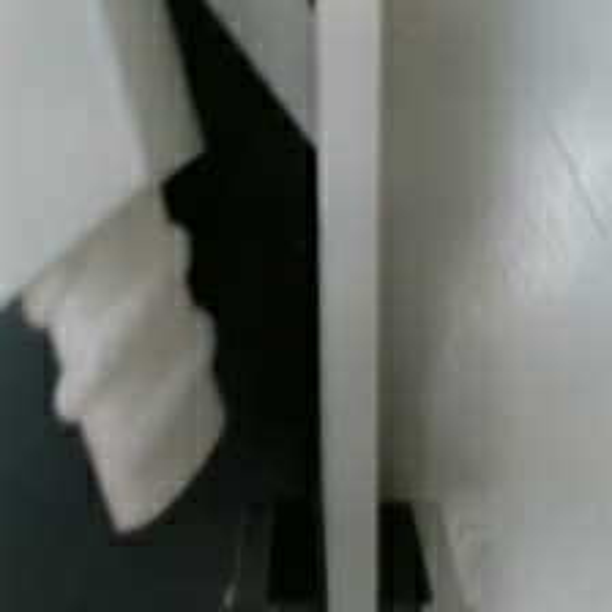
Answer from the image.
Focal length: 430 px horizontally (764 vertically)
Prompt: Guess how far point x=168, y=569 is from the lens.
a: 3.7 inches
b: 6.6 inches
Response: a: 3.7 inches

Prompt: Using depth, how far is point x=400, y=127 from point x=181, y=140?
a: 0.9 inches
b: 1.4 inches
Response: b: 1.4 inches

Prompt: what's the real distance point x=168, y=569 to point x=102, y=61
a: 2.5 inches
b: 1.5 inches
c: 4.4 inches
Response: a: 2.5 inches

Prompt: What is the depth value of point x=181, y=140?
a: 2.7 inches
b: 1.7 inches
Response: a: 2.7 inches

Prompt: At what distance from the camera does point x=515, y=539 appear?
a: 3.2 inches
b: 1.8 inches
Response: a: 3.2 inches

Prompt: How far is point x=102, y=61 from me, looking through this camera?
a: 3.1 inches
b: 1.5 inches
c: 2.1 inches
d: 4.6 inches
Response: c: 2.1 inches

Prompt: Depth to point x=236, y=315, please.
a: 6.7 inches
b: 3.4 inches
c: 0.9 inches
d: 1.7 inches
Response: b: 3.4 inches

